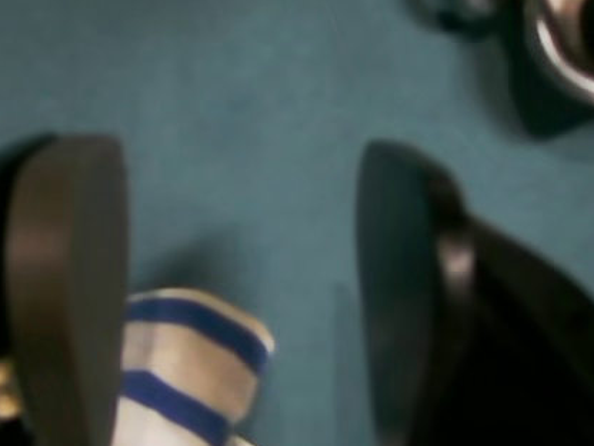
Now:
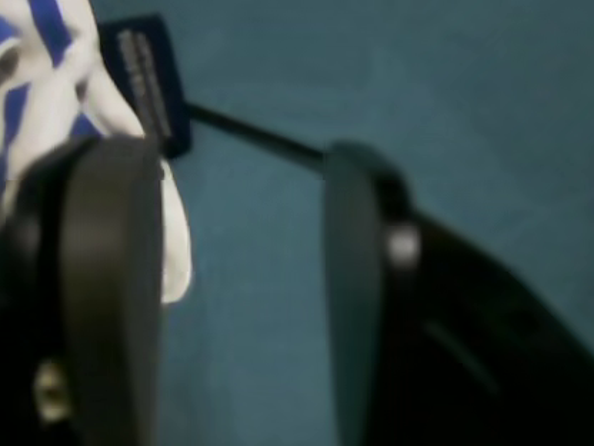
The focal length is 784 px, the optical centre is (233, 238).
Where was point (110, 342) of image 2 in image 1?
on the gripper
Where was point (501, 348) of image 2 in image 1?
on the gripper
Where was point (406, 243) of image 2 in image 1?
on the gripper
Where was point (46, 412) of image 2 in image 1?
on the gripper
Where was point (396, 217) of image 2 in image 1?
on the gripper
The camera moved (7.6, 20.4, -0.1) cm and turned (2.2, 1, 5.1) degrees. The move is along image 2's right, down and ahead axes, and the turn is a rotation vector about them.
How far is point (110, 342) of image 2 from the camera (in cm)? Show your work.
Same point in image 1: it moves with the camera, so can't triangulate
Estimated depth: about 8.5 cm
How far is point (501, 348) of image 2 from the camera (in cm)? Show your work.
Same point in image 1: it moves with the camera, so can't triangulate
Estimated depth: about 7.4 cm
